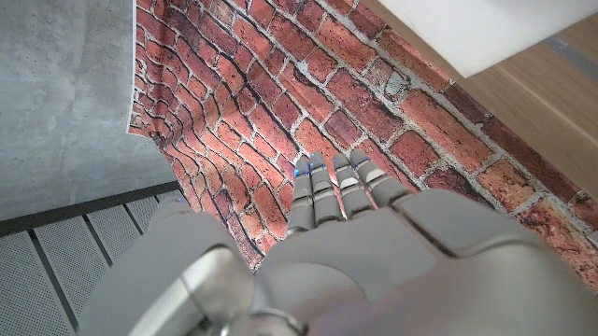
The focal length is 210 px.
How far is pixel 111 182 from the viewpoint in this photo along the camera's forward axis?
133.9cm

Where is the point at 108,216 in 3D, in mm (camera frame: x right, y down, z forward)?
(-1202, 255, 1346)

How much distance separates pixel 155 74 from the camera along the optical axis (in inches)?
36.49

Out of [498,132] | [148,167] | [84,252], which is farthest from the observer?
[148,167]

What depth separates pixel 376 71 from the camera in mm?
471

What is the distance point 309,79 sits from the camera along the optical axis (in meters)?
0.544

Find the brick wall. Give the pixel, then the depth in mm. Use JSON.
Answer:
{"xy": [279, 111], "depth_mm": 580}

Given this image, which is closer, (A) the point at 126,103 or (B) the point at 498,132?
(B) the point at 498,132

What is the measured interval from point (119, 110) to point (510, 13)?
4.583 feet

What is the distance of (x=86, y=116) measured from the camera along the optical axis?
3.227 feet

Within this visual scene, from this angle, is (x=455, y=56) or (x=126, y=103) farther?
(x=126, y=103)

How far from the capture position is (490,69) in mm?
292

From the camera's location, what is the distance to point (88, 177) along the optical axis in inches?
47.82

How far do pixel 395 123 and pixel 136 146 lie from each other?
142.4 centimetres

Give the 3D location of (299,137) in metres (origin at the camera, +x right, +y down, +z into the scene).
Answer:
(0.013, -0.087, 0.553)

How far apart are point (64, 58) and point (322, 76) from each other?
1.014m

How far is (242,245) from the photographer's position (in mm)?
683

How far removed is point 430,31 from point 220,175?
0.723 metres
